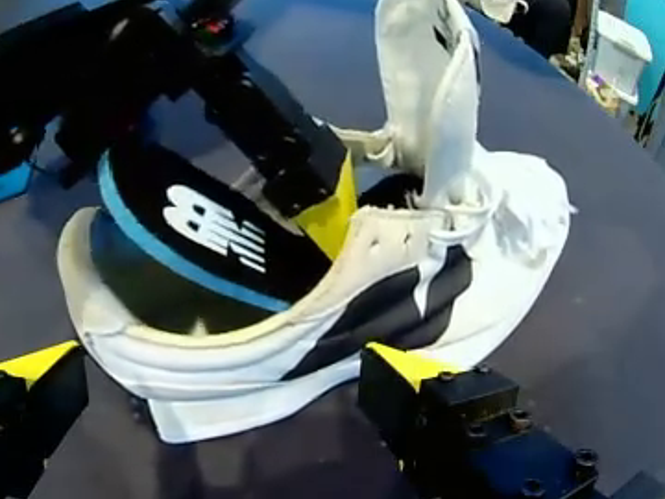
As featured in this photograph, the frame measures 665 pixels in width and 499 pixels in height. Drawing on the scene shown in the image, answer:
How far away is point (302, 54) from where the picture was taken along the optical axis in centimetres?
42.0

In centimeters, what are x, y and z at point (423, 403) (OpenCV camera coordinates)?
(2.2, 3.4, 8.0)

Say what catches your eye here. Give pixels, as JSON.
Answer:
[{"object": "insole", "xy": [194, 233]}]

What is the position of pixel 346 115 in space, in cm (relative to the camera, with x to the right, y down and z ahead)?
(1.6, -12.1, 34.7)

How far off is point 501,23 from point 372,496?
6.487ft

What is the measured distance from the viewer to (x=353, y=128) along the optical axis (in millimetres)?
336

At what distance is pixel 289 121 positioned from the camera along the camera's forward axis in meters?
0.11

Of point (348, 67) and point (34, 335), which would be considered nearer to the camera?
point (34, 335)

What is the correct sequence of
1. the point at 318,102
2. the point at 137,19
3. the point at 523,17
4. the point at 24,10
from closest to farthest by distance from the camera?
the point at 24,10 → the point at 137,19 → the point at 318,102 → the point at 523,17

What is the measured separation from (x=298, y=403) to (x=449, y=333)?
84 mm

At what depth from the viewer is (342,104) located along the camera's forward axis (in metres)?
0.36

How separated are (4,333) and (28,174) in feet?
0.60

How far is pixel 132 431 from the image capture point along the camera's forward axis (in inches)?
7.27

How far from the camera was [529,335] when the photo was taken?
0.739ft

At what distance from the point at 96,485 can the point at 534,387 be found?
10.11 inches

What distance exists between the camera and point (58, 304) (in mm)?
227

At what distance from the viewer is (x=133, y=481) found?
168 millimetres

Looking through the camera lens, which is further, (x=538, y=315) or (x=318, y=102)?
(x=318, y=102)
